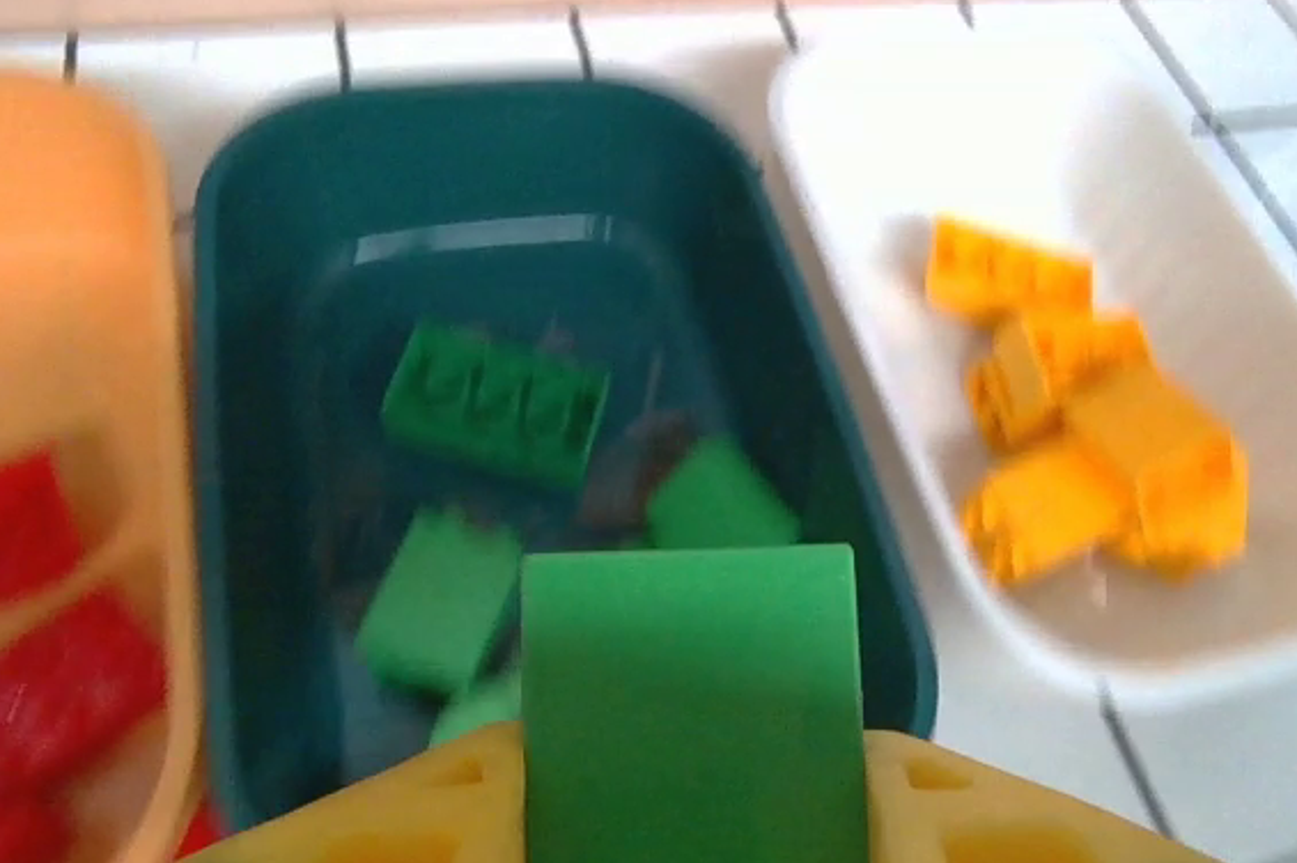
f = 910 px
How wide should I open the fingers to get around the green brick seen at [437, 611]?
~33 mm.
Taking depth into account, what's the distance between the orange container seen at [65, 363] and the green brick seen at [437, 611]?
~154 mm.
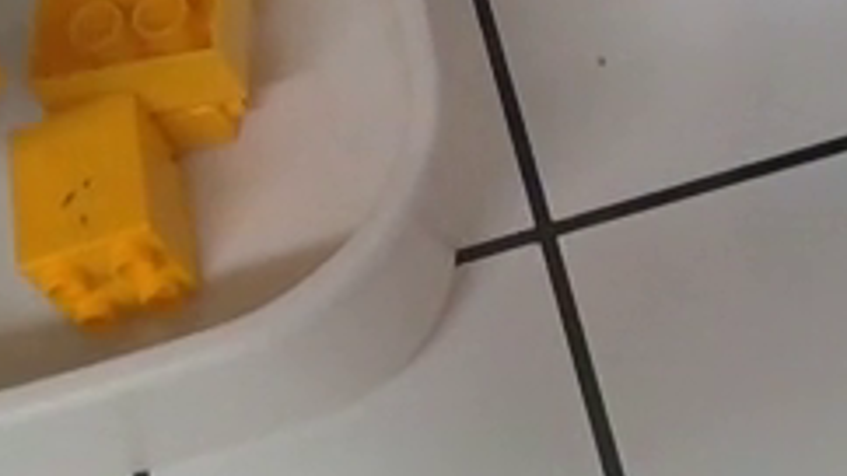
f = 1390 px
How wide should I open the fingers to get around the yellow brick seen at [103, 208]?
~39 mm.
